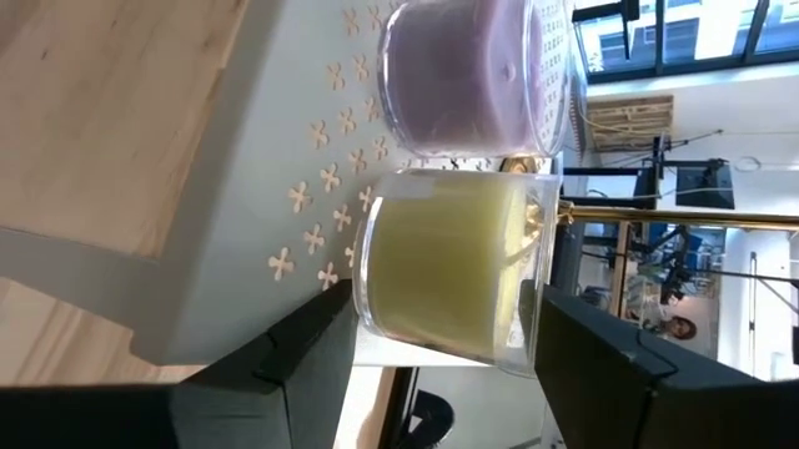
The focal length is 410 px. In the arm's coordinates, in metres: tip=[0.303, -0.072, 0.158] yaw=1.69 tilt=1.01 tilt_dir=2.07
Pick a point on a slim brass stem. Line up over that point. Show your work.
Slim brass stem: pixel (676, 217)
Spot straight below the gripper: (146, 252)
Offset right in the picture: about 0.133 m
Offset up in the picture: about 0.019 m
Picture right, in the arm's axes = (cos(yaw), sin(yaw)) = (cos(1.69), sin(1.69)) = (-0.119, 0.993)
Picture up, in the arm's axes = (-sin(yaw), cos(yaw)) = (-0.993, -0.119)
Move = offset right * picture right + offset up * picture up = 0.133 * (-0.119, 0.993) + 0.019 * (-0.993, -0.119) = (-0.035, 0.130) m
Target = tip + move = (0.303, -0.072) + (-0.035, 0.130) = (0.268, 0.058) m
Distance to move = sqrt((-0.035)^2 + 0.130^2) = 0.135 m
Lined up before moving (within 0.02 m)? 0.135 >= 0.02, so no
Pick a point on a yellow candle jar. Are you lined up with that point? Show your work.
Yellow candle jar: pixel (452, 270)
Spot straight below the gripper: (146, 252)
Offset right in the picture: about -0.013 m, after correcting for the viewing angle (in raw pixels, the point is right of the landing spot)
Offset up in the picture: about 0.010 m, after correcting for the viewing angle (in raw pixels, the point is below the landing spot)
Picture right, in the arm's axes = (cos(yaw), sin(yaw)) = (cos(1.69), sin(1.69)) = (-0.119, 0.993)
Picture up, in the arm's axes = (-sin(yaw), cos(yaw)) = (-0.993, -0.119)
Move = offset right * picture right + offset up * picture up = -0.013 * (-0.119, 0.993) + 0.010 * (-0.993, -0.119) = (-0.008, -0.014) m
Target = tip + move = (0.303, -0.072) + (-0.008, -0.014) = (0.295, -0.086) m
Distance to move = sqrt((-0.008)^2 + (-0.014)^2) = 0.016 m
Lined up (within 0.02 m)? 0.016 < 0.02, so yes
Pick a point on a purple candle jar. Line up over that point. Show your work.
Purple candle jar: pixel (475, 75)
Spot straight below the gripper: (146, 252)
Offset right in the picture: about -0.001 m
Offset up in the picture: about 0.057 m
Picture right, in the arm's axes = (cos(yaw), sin(yaw)) = (cos(1.69), sin(1.69)) = (-0.119, 0.993)
Picture up, in the arm's axes = (-sin(yaw), cos(yaw)) = (-0.993, -0.119)
Move = offset right * picture right + offset up * picture up = -0.001 * (-0.119, 0.993) + 0.057 * (-0.993, -0.119) = (-0.056, -0.008) m
Target = tip + move = (0.303, -0.072) + (-0.056, -0.008) = (0.247, -0.080) m
Distance to move = sqrt((-0.056)^2 + (-0.008)^2) = 0.057 m
Lined up before moving (within 0.02 m)? 0.057 >= 0.02, so no
